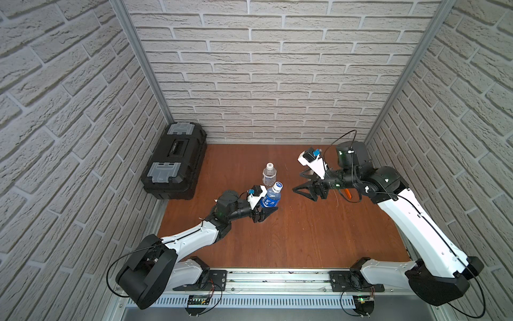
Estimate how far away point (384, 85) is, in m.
0.965
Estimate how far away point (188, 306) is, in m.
0.708
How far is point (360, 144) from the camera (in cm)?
47.6
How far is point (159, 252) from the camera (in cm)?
46.5
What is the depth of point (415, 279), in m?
0.436
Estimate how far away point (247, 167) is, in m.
1.108
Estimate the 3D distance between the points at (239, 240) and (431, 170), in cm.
84.4
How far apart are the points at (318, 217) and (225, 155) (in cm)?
63.3
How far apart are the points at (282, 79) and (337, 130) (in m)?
0.484
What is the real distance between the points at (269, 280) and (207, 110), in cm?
89.0
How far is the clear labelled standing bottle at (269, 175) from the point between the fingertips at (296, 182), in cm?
24.5
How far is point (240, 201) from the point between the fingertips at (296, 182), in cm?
19.3
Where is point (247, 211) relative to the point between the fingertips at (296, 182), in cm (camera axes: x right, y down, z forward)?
-17.0, 11.1, 6.4
